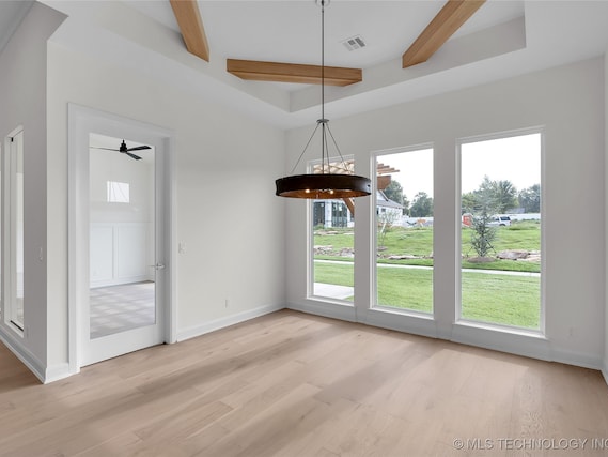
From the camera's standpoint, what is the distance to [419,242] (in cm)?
441

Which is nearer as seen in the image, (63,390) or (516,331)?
(63,390)

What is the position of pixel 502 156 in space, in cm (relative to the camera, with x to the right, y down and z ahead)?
(232, -84, 383)

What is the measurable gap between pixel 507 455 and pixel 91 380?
331 centimetres

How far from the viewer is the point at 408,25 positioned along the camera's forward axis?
3.20 m

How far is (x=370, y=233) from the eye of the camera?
477cm

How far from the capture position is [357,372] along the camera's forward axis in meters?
3.17

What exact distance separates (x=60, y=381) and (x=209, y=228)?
221 cm

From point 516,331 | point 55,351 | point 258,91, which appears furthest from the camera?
point 258,91

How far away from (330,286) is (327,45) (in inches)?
134

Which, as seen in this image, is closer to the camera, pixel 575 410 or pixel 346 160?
pixel 575 410

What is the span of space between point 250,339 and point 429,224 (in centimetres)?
273

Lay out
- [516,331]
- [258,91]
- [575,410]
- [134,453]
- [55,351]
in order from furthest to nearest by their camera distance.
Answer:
[258,91]
[516,331]
[55,351]
[575,410]
[134,453]

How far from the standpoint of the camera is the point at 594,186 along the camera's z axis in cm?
320

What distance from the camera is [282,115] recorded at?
194 inches

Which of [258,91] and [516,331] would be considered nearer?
[516,331]

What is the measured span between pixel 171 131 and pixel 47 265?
1.93 m

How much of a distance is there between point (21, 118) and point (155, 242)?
6.02 feet

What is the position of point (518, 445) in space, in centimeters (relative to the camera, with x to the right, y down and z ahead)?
(138, 139, 210)

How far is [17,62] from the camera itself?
3.61 metres

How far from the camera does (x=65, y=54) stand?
121 inches

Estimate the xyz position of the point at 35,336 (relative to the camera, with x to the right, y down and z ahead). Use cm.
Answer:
(-258, 104, 319)

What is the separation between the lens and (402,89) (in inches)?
157
